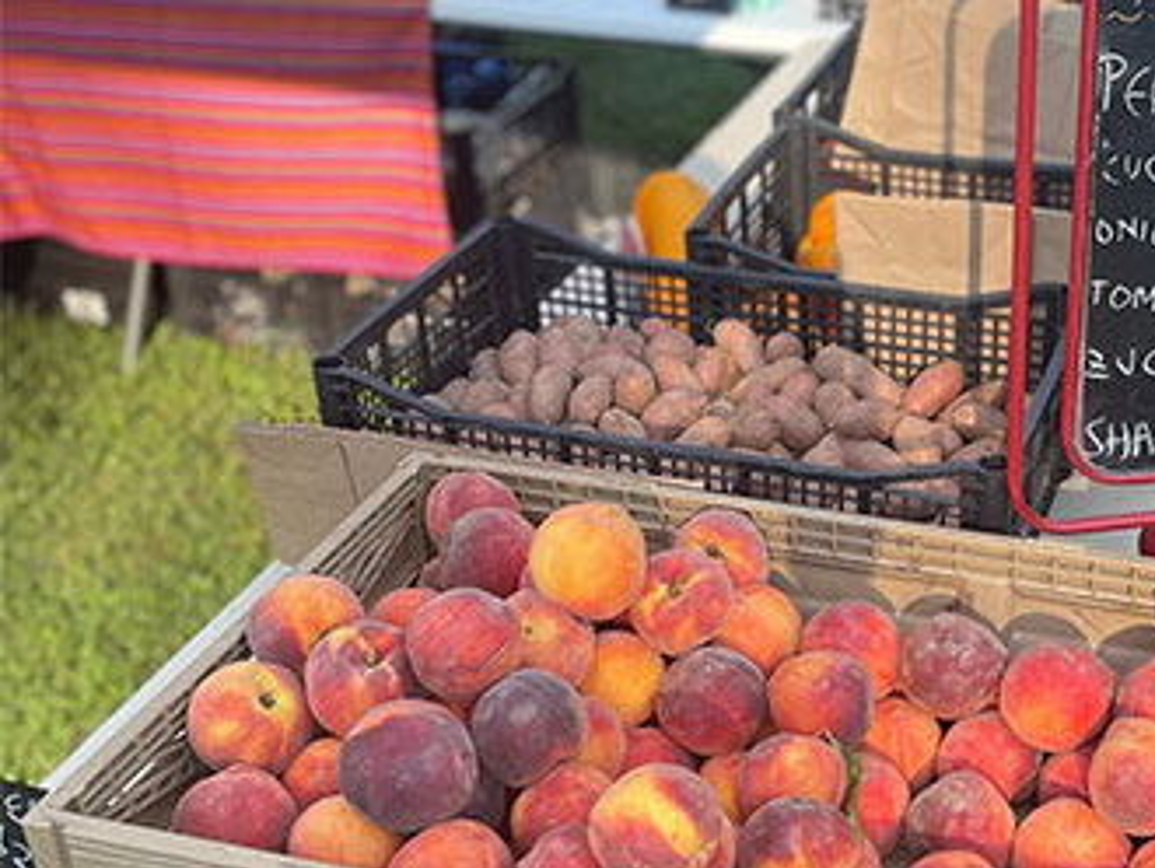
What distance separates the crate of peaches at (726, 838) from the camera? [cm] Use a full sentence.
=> The crate of peaches at (726, 838) lies at roughly 137.5 centimeters from the camera.
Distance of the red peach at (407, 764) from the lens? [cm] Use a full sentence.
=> The estimated depth of the red peach at (407, 764) from the camera is 135.4 centimeters.
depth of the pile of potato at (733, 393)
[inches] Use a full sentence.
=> The pile of potato at (733, 393) appears at a camera distance of 74.6 inches.
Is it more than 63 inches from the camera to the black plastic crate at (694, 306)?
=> yep
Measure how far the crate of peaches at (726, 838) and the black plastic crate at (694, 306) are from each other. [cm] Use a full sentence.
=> A straight line from the crate of peaches at (726, 838) to the black plastic crate at (694, 306) would be 74.7 centimeters long.
